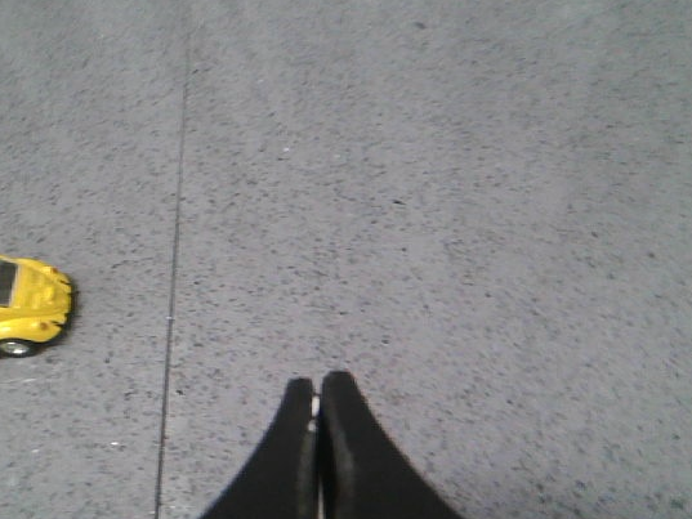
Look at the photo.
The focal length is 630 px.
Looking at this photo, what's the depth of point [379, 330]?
30 cm.
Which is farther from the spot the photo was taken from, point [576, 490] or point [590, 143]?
Point [590, 143].
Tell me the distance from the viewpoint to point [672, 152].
36 cm.
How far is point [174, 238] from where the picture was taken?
34 cm.
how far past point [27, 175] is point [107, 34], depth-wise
9 cm.
